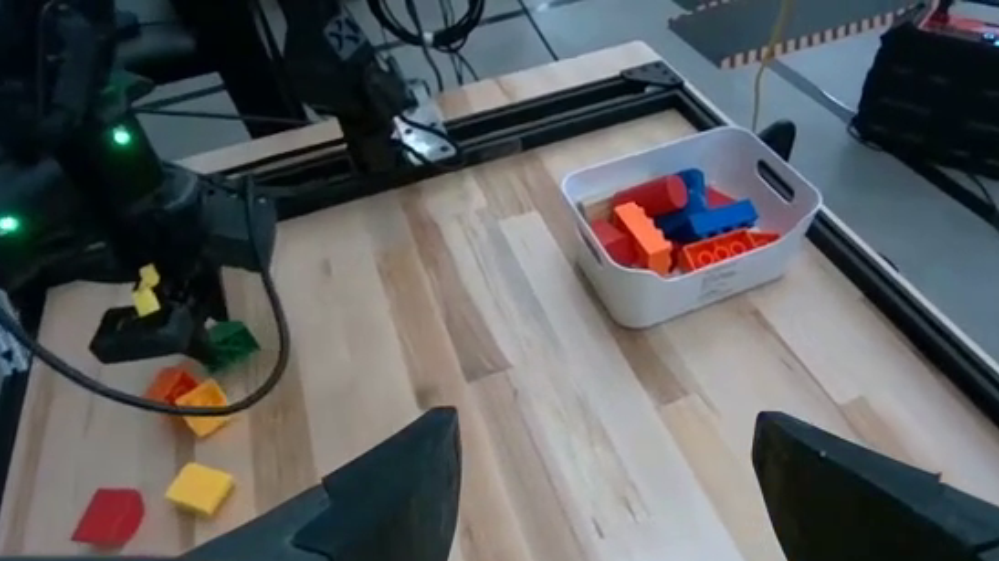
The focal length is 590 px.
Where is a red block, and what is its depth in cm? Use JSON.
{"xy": [112, 519], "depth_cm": 41.8}
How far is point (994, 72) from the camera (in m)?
1.815
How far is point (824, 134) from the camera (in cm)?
220.6
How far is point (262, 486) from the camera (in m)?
0.449
